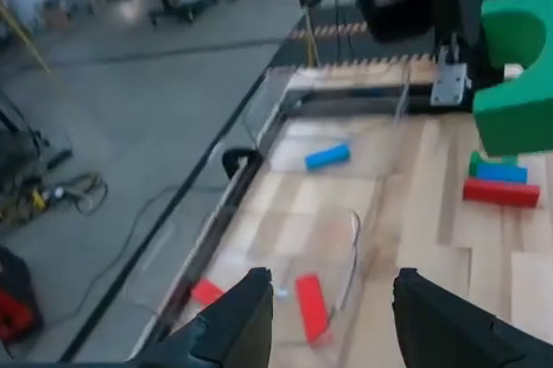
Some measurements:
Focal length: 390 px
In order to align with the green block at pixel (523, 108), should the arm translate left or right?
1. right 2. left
1.
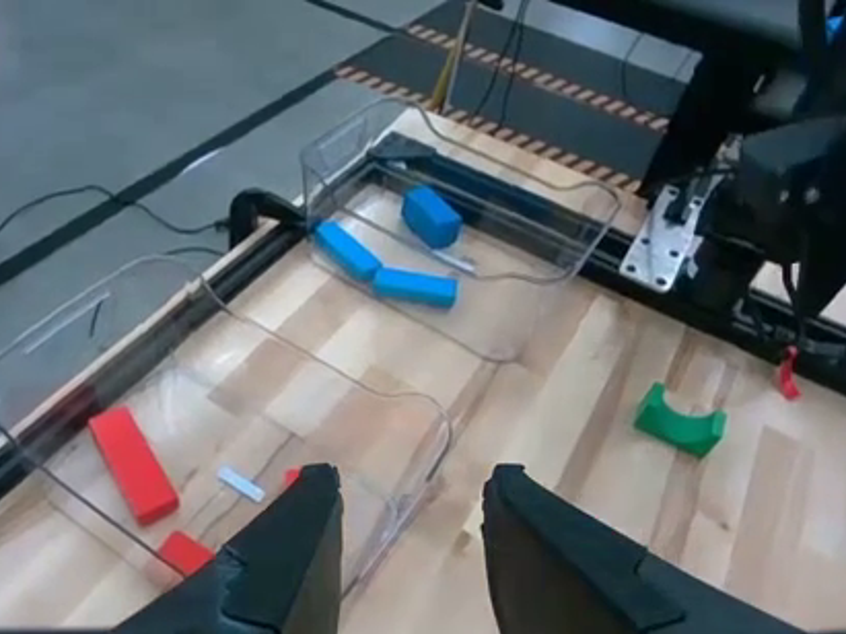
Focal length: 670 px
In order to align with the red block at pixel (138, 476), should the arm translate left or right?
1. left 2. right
1.
